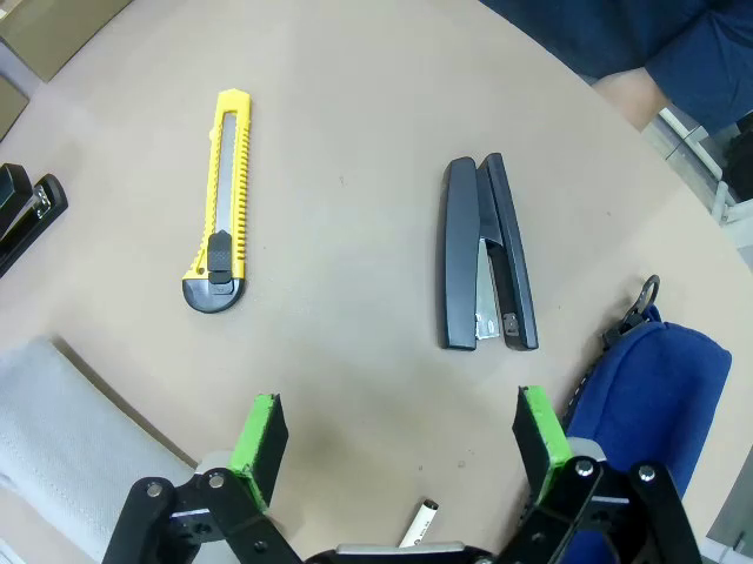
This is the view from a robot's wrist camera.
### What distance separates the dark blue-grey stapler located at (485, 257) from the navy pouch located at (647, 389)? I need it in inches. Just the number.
5.4

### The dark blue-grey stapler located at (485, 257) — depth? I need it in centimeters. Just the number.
23.9

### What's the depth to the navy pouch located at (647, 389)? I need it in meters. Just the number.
0.226

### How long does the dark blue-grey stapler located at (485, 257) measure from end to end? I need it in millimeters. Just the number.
106

